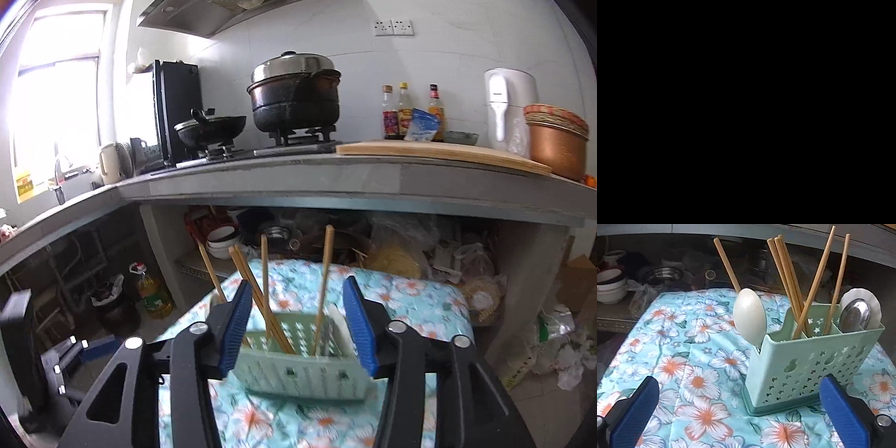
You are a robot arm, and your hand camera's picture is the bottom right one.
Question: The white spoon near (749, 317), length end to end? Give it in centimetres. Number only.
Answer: 6.8

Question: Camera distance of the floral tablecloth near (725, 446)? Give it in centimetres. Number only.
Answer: 22.7

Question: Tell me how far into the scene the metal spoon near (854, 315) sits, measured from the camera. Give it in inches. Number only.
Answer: 10.1

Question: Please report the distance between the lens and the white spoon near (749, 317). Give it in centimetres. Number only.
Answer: 21.8

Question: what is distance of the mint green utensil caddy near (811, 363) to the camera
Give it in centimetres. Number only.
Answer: 24.5

